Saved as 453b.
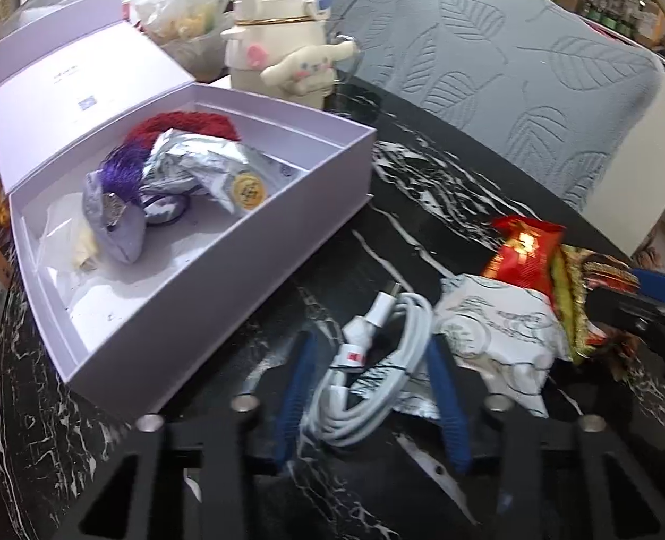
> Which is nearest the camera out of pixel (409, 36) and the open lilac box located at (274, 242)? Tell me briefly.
The open lilac box located at (274, 242).
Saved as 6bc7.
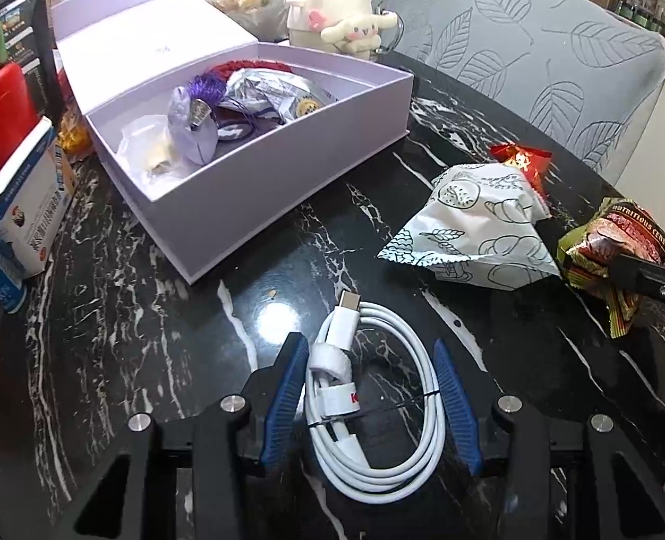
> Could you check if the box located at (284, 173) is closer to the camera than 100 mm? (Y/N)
N
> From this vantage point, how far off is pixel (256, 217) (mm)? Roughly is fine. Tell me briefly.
Approximately 188 mm.
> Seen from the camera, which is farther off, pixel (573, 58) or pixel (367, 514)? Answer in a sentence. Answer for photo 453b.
It would be pixel (573, 58).
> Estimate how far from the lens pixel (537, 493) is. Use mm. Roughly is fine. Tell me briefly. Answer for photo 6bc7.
Roughly 43 mm from the viewpoint.
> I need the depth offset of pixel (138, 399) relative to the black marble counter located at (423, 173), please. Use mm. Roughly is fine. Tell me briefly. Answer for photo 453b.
-147 mm.
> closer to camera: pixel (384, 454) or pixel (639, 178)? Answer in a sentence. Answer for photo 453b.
Pretty sure it's pixel (384, 454).
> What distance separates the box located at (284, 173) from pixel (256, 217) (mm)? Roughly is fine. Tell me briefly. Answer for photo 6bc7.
About 31 mm, straight-line.
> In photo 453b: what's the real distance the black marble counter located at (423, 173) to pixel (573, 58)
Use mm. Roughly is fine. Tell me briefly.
Roughly 291 mm in a straight line.
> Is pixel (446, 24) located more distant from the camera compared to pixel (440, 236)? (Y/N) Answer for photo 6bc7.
Y
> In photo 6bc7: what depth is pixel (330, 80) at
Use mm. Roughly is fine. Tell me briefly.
Roughly 287 mm from the viewpoint.
